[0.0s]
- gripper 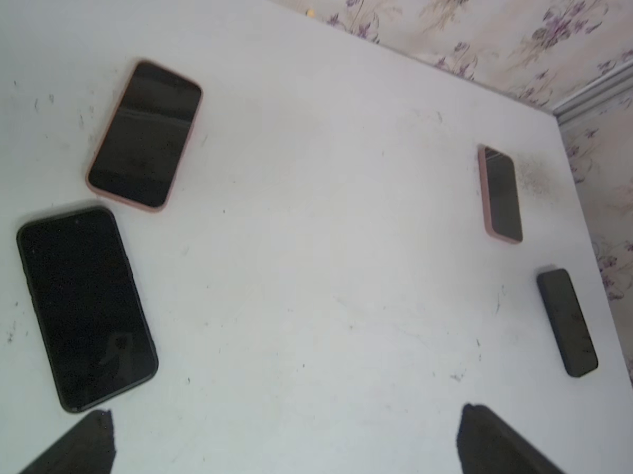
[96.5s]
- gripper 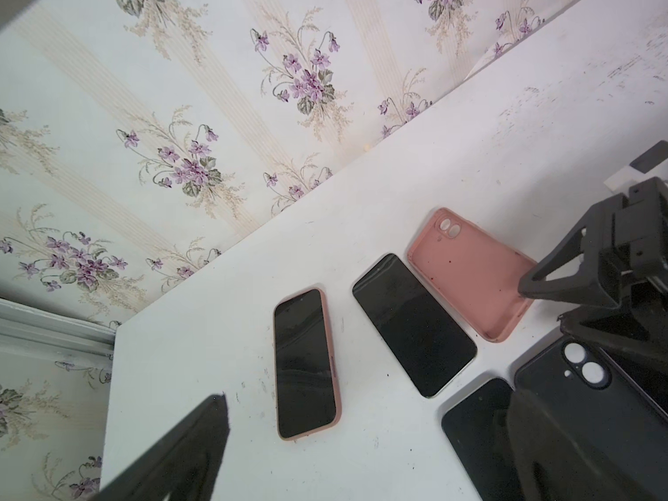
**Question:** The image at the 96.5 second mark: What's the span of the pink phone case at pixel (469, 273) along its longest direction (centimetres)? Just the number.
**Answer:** 14.1

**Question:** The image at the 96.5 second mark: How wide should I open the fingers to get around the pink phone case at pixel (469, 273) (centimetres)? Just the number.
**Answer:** 8.8

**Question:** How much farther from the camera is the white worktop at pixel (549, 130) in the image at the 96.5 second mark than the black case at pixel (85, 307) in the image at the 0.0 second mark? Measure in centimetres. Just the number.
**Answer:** 8.2

